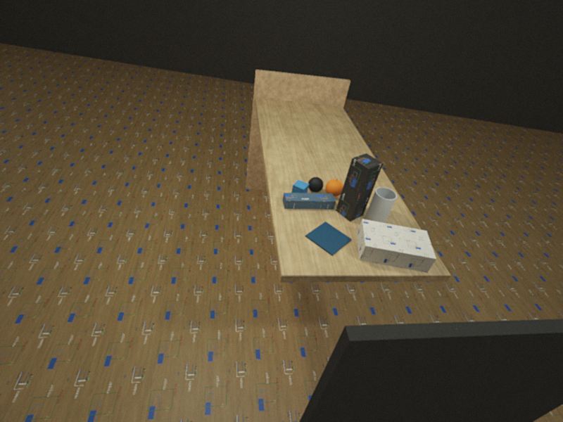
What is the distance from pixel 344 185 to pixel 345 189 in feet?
0.048

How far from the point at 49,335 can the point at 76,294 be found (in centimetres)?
19.6

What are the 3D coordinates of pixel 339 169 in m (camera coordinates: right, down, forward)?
(0.240, -0.170, 1.355)

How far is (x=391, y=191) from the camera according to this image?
107.9 centimetres

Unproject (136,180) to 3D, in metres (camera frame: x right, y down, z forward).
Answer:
(-0.947, -0.199, 2.135)

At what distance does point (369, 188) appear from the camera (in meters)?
1.045

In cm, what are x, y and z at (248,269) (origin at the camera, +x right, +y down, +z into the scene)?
(-17.3, 30.0, 169.5)

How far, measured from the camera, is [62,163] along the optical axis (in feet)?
7.103

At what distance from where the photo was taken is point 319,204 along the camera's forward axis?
1113 mm

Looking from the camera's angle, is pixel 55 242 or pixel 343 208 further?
pixel 55 242

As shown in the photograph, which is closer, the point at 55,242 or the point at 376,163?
the point at 376,163

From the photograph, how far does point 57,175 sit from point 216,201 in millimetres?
1010

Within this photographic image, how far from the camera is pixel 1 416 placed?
1.072 metres

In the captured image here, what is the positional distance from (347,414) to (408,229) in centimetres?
61.1

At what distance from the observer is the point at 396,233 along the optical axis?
3.245 feet

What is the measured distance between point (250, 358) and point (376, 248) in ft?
2.471

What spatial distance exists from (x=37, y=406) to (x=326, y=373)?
1.181 metres

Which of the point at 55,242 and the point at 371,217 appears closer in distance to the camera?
the point at 371,217

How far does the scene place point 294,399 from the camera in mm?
1238

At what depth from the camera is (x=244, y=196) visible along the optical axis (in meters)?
2.164

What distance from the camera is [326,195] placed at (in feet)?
3.721

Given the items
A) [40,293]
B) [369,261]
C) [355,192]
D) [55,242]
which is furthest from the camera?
[55,242]

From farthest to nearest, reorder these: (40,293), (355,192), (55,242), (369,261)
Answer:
(55,242) → (40,293) → (355,192) → (369,261)
